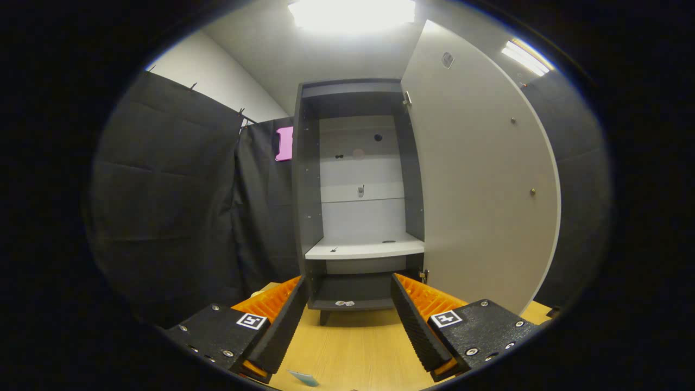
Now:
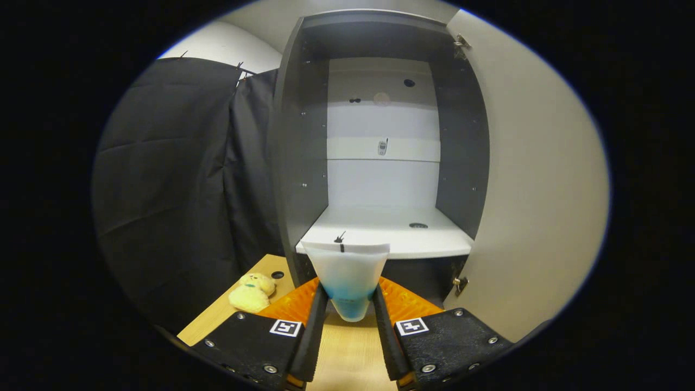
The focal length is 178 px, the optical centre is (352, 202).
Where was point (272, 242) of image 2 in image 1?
[274, 272]
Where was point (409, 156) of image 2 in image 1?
[380, 195]
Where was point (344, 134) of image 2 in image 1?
[332, 184]
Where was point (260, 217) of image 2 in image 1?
[264, 252]
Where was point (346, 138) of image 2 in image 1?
[334, 186]
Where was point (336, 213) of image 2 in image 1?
[330, 239]
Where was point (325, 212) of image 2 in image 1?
[322, 240]
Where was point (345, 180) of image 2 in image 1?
[335, 216]
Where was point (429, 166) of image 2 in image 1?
[396, 202]
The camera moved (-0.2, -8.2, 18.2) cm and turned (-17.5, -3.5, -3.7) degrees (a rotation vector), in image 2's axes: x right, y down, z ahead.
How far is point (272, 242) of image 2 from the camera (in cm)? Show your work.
Same point in image 1: (274, 272)
Lens distortion: too large to triangulate
Estimated depth ~ 85.6 cm
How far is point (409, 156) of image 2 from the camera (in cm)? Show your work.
Same point in image 1: (380, 195)
Lens distortion: too large to triangulate
Estimated depth ~ 50.5 cm
